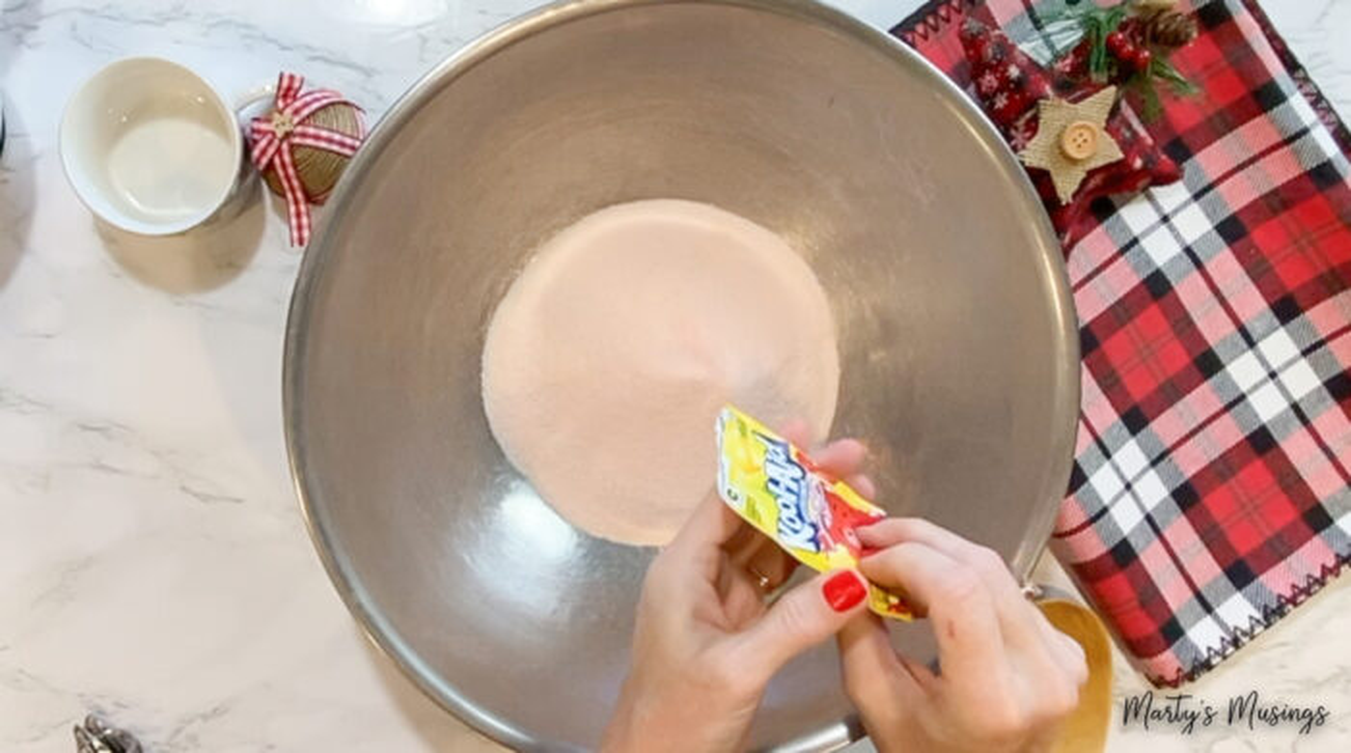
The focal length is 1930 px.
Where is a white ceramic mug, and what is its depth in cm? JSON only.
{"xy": [151, 147], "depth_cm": 98.6}
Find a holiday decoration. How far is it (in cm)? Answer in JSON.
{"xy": [1070, 134], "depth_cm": 94.3}
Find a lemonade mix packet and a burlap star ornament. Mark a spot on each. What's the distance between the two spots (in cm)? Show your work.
Lemonade mix packet: pixel (796, 501), depth ≈ 79.8 cm
Burlap star ornament: pixel (1072, 139), depth ≈ 94.3 cm
Offset across the image ≈ 22.1 cm
Depth offset = 94.3 - 79.8 = 14.5 cm
Distance = √(offset across the image² + depth offset²) = √(22.1² + 14.5²) = 26.4 cm
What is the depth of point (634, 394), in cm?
94.7
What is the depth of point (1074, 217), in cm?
97.7
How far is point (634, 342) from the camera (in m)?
0.95
